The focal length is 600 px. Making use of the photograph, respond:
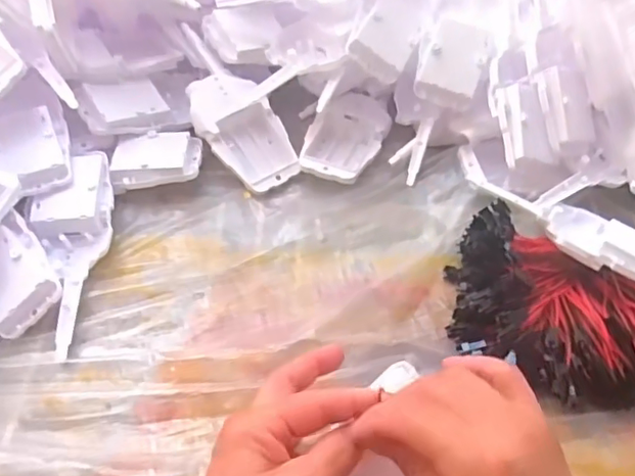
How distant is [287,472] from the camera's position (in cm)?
26.3

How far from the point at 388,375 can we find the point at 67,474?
18.6cm

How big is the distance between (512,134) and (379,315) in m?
0.170

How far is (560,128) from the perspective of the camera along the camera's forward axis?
45.3 centimetres

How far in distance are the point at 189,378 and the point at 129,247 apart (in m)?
0.119

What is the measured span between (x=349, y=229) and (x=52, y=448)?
24.8cm

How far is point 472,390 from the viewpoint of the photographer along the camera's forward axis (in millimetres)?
274

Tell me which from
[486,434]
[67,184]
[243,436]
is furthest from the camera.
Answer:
[67,184]

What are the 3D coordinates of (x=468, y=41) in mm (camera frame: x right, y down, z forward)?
(120, -155, 472)

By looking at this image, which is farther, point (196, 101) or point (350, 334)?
point (196, 101)

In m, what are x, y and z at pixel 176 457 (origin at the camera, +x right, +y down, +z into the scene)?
(-0.082, 0.127, 0.346)

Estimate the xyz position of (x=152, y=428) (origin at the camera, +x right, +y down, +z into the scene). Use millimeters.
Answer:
(-99, 115, 360)

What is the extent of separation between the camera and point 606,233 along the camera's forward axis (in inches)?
17.28

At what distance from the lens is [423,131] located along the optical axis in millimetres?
493

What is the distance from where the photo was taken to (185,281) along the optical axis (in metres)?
0.428

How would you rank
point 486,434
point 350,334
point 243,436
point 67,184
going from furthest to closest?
point 67,184 → point 350,334 → point 243,436 → point 486,434

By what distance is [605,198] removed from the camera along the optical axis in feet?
1.568

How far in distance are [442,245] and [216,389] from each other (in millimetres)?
195

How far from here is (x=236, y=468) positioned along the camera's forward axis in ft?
0.861

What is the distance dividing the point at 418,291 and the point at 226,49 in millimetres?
250

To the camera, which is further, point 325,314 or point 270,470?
point 325,314

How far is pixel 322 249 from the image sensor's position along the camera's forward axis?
0.449m

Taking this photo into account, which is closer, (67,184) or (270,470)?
(270,470)
